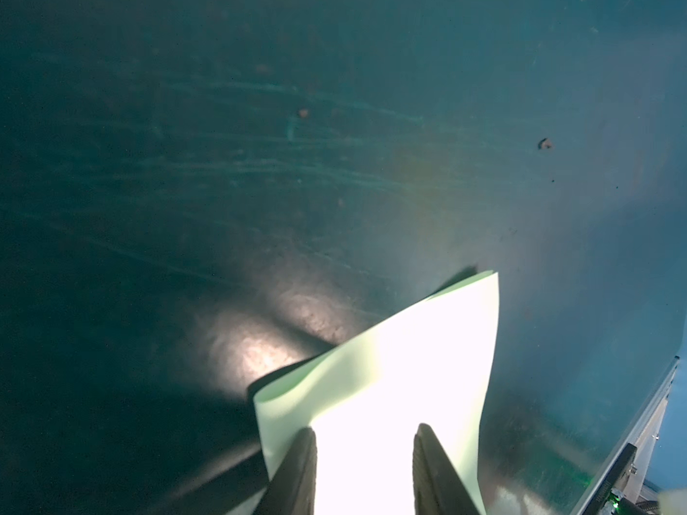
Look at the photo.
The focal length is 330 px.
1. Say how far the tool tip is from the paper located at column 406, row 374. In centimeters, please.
Around 2.8 centimeters
